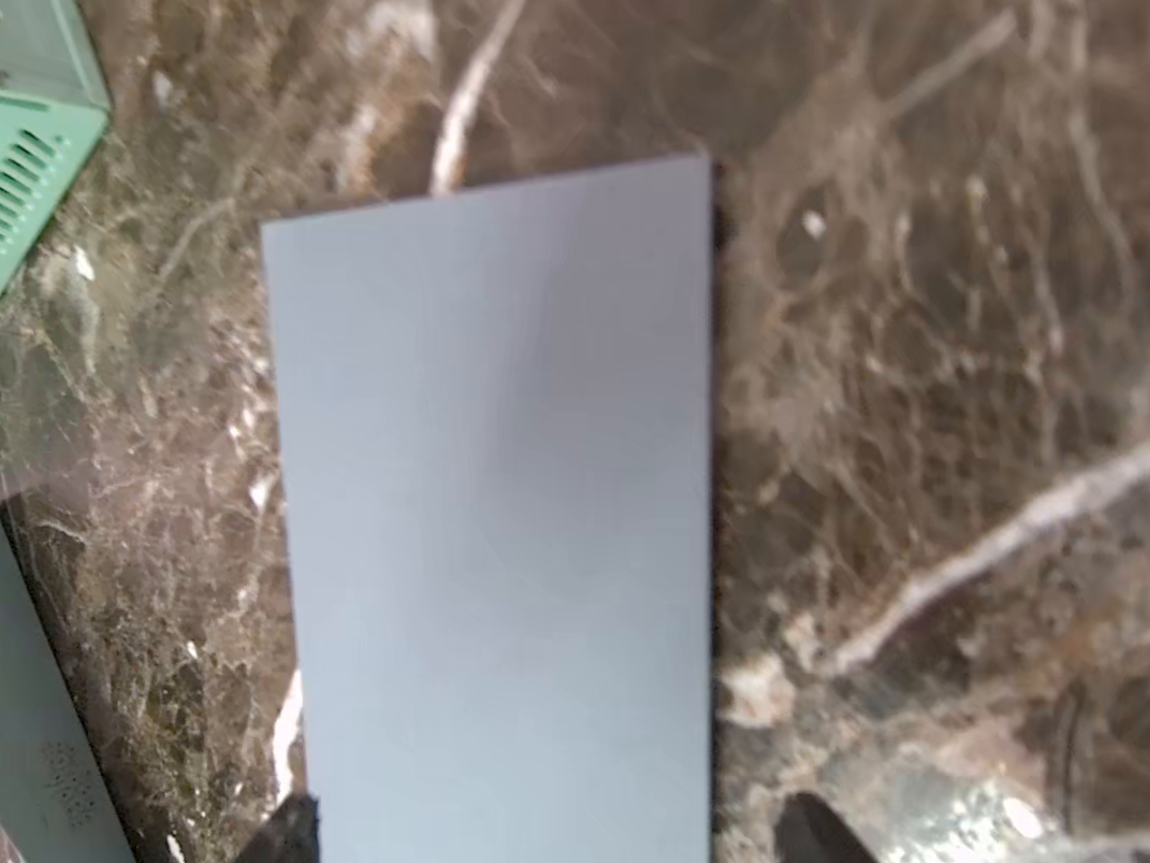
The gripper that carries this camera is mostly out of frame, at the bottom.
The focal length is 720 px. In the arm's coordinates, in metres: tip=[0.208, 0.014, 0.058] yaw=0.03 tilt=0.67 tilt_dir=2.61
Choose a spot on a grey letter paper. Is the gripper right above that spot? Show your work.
Grey letter paper: at (503, 561)
Where the gripper would land: (685, 694)
Gap right in the picture ≈ -0.041 m
Gap up in the picture ≈ 0.016 m
Picture right, in the arm's axes = (cos(yaw), sin(yaw)) = (cos(0.03), sin(0.03)) = (1.000, 0.030)
Picture up, in the arm's axes = (-sin(yaw), cos(yaw)) = (-0.030, 1.000)
Move = gap right * picture right + gap up * picture up = -0.041 * (1.000, 0.030) + 0.016 * (-0.030, 1.000) = (-0.041, 0.015) m
Target = tip + move = (0.208, 0.014) + (-0.041, 0.015) = (0.167, 0.029) m
Length of the move = sqrt((-0.041)^2 + 0.015^2) = 0.044 m
Lined up (within 0.02 m)? 0.044 >= 0.02, so no
